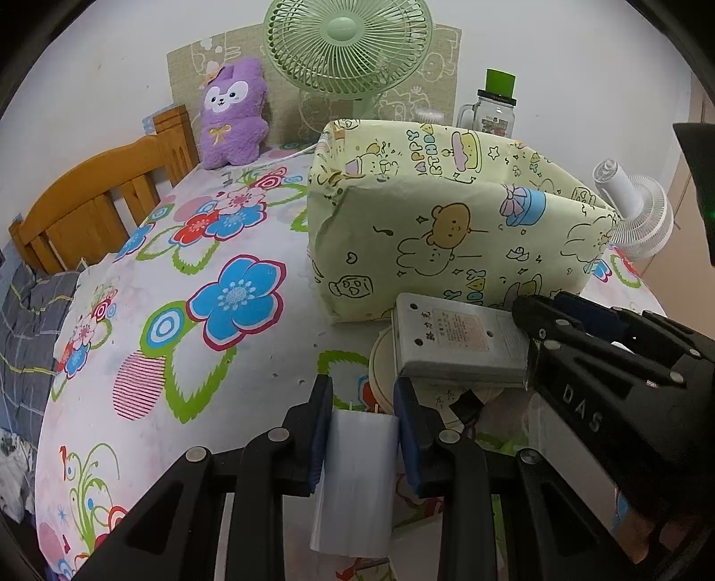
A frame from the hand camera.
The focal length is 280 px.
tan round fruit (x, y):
Tan round fruit not visible.
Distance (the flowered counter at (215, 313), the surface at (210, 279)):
4.3 cm.
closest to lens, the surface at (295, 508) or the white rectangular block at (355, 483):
The white rectangular block at (355, 483).
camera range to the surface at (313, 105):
42.5 cm.
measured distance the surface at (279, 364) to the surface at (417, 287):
9.3 cm.
